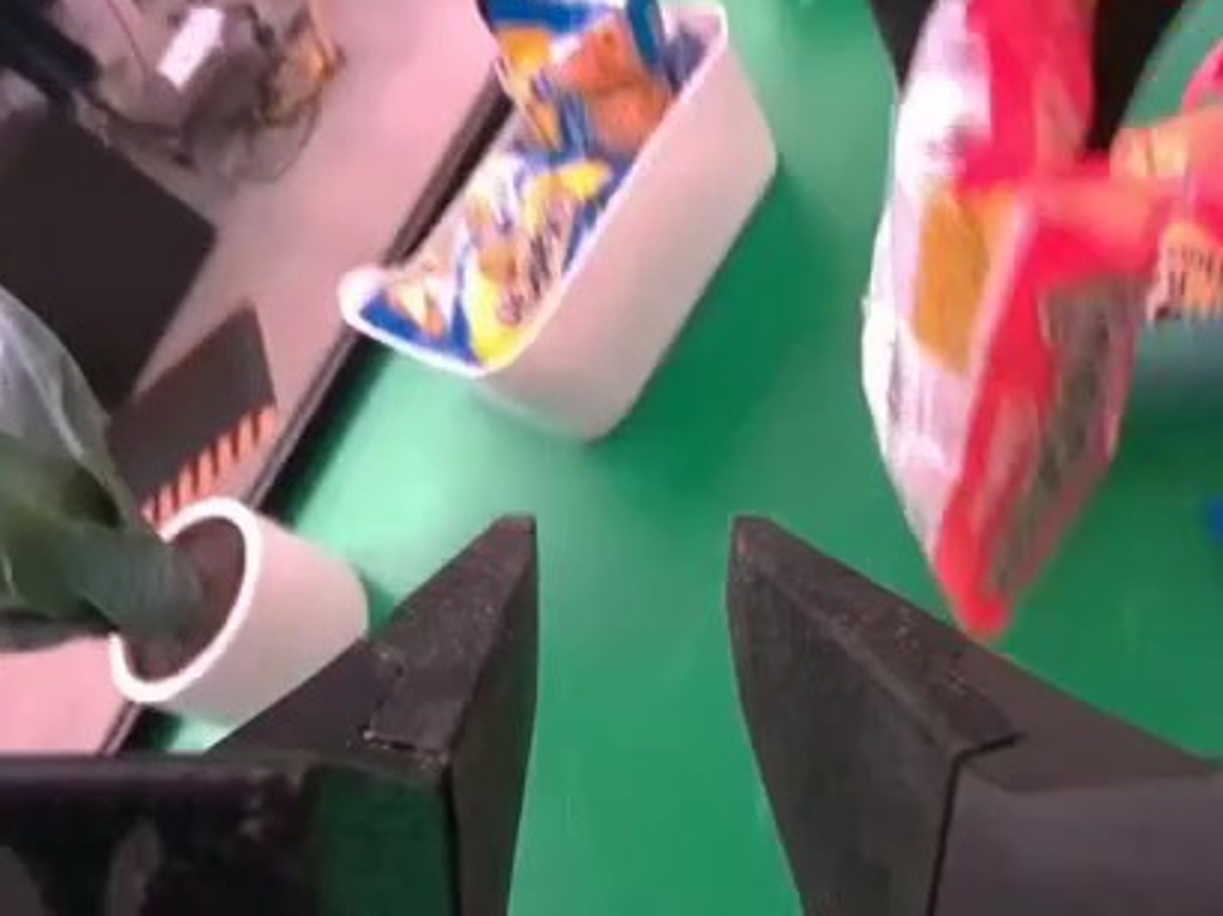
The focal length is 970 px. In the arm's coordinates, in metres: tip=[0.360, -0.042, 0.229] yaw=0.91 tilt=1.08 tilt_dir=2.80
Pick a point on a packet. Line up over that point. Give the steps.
Packet: at (1018, 240)
Going straight down, the gripper lands at: (1005, 888)
Offset right in the picture ~ 0.052 m
Offset up in the picture ~ 0.059 m
Picture right, in the arm's axes = (cos(yaw), sin(yaw)) = (cos(0.91), sin(0.91)) = (0.614, 0.790)
Picture up, in the arm's axes = (-sin(yaw), cos(yaw)) = (-0.790, 0.614)
Move = offset right * picture right + offset up * picture up = 0.052 * (0.614, 0.790) + 0.059 * (-0.790, 0.614) = (-0.015, 0.077) m
New position = tip + move = (0.360, -0.042) + (-0.015, 0.077) = (0.345, 0.035) m
Distance to move = sqrt((-0.015)**2 + 0.077**2) = 0.078 m
Lined up before the move (within 0.02 m)? 0.078 >= 0.02, so no
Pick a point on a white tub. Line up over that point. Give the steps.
White tub: at (612, 314)
Going straight down, the gripper lands at: (1005, 888)
Offset right in the picture ~ -0.092 m
Offset up in the picture ~ 0.221 m
Picture right, in the arm's axes = (cos(yaw), sin(yaw)) = (cos(0.91), sin(0.91)) = (0.614, 0.790)
Picture up, in the arm's axes = (-sin(yaw), cos(yaw)) = (-0.790, 0.614)
Move = offset right * picture right + offset up * picture up = -0.092 * (0.614, 0.790) + 0.221 * (-0.790, 0.614) = (-0.231, 0.063) m
New position = tip + move = (0.360, -0.042) + (-0.231, 0.063) = (0.129, 0.021) m
Distance to move = sqrt((-0.231)**2 + 0.063**2) = 0.239 m
Lined up before the move (within 0.02 m)? 0.239 >= 0.02, so no
